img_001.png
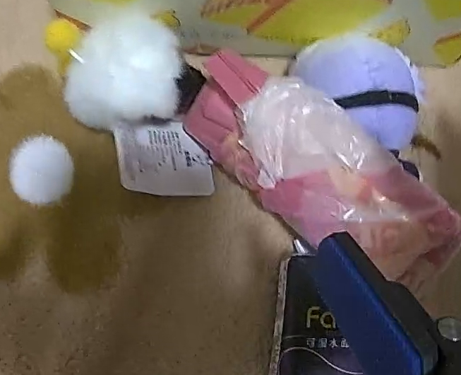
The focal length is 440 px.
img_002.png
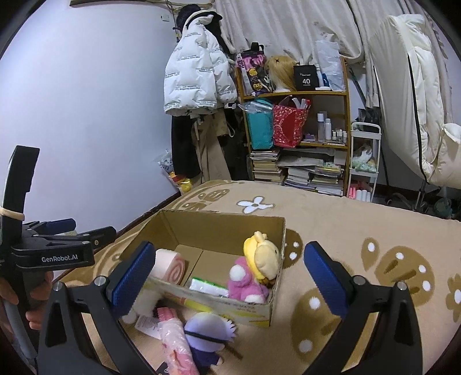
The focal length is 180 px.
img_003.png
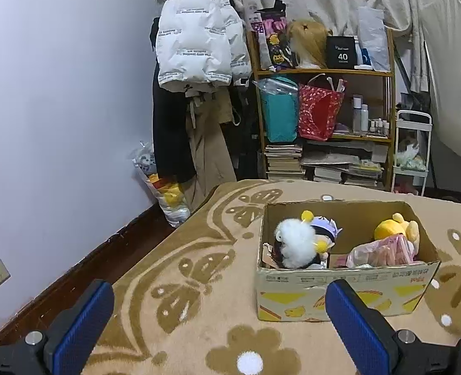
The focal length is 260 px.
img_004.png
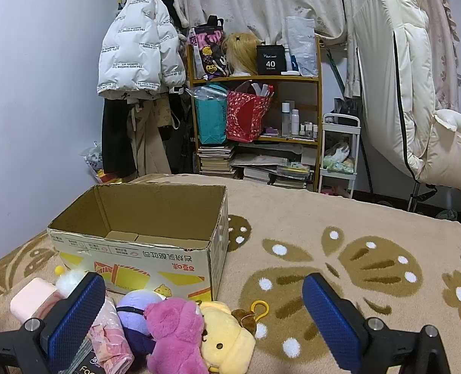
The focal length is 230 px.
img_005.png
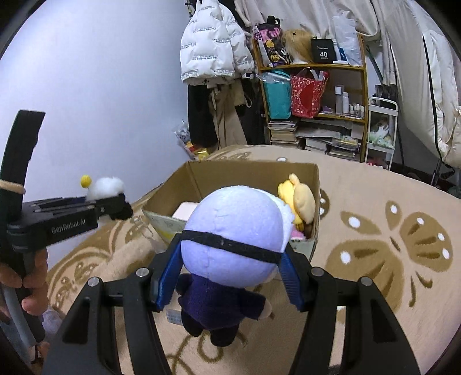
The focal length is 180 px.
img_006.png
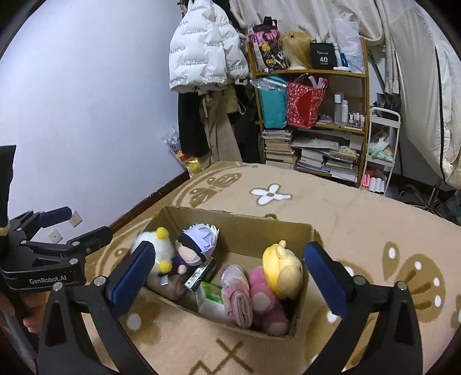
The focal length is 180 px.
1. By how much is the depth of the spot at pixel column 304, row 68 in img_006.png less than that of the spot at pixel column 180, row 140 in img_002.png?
14.1 in
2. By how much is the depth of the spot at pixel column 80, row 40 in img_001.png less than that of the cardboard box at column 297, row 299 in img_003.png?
4.6 in
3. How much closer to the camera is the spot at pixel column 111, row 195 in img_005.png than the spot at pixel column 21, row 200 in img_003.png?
24.0 in
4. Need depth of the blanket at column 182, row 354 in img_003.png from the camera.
about 11.0 in
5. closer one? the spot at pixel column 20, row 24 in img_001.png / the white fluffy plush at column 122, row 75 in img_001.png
the white fluffy plush at column 122, row 75 in img_001.png
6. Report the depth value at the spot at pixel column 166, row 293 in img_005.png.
about 2.7 in
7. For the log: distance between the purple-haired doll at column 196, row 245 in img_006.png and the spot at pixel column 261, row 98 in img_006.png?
about 38.0 in
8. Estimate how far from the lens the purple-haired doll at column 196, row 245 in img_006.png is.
about 9.3 in
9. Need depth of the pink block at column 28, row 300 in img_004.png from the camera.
about 7.6 in
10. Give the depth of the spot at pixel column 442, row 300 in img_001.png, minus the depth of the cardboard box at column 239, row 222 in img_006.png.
-1.9 in
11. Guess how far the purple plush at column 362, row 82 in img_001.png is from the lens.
about 7.4 in
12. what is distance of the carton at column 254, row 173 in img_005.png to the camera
about 11.9 in
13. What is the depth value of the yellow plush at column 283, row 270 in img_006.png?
about 6.4 in
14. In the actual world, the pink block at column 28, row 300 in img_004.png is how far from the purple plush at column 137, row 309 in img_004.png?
about 6.4 in
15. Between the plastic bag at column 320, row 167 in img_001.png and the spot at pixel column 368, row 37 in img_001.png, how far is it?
about 3.2 in
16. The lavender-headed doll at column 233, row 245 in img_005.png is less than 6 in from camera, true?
yes
